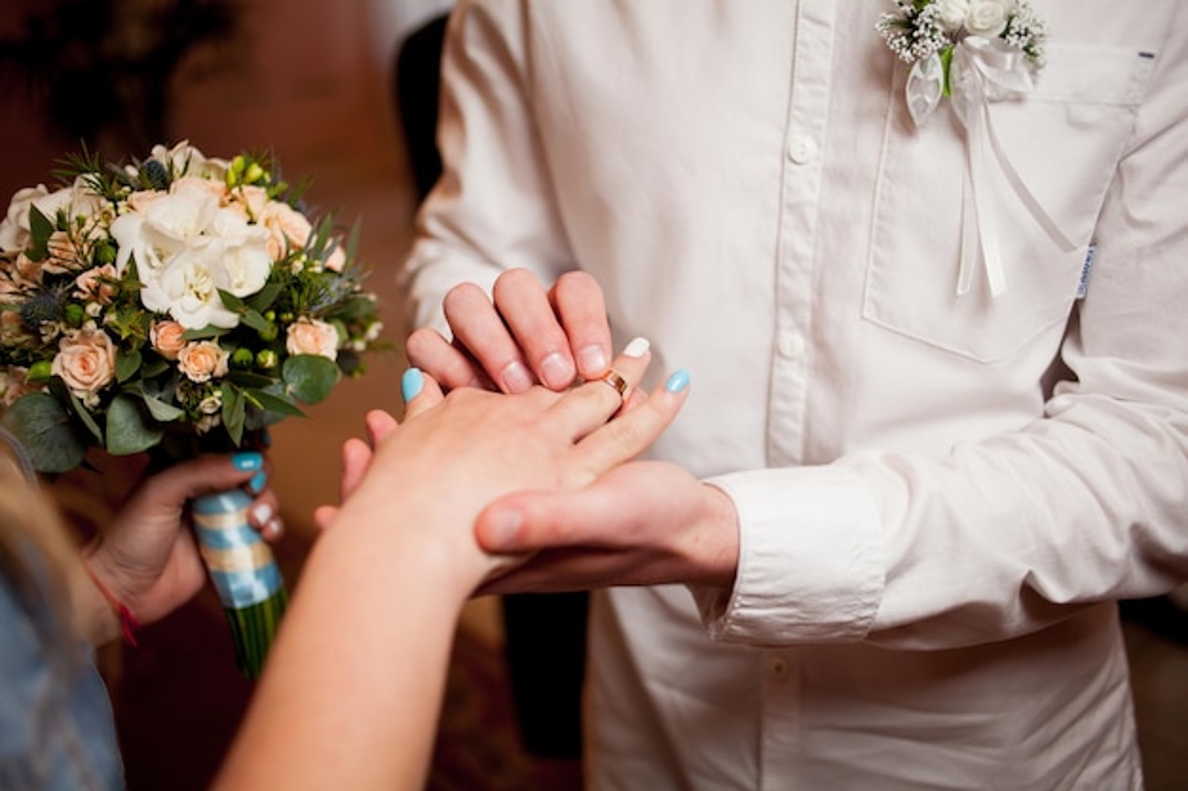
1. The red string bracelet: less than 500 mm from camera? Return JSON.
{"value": false}
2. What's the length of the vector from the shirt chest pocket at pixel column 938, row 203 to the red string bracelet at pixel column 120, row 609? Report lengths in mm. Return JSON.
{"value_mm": 480}
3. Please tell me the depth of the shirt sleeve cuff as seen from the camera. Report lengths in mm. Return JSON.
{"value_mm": 593}
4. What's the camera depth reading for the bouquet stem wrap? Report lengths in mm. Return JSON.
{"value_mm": 736}
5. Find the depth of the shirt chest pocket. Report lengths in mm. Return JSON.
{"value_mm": 636}
